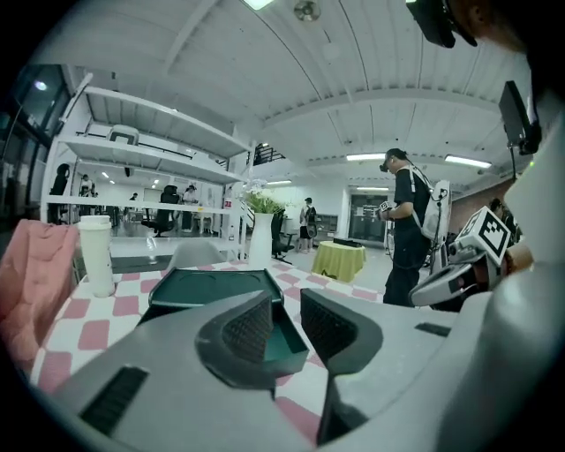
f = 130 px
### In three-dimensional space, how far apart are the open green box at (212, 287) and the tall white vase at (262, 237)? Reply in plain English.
About 0.29 meters.

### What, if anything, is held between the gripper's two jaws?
Nothing

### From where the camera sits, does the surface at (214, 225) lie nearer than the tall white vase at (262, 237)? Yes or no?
no

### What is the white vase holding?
Green leafy stems

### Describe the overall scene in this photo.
A gripper reaches over a table with a checkered cloth, where a dark green container, a white cup and a vase of greenery stand. Behind it is a large, bright indoor space with white shelving, a small table with a yellow-green cover and several people. One person in dark clothes and a cap stands to the right, wearing a white pack on their back.

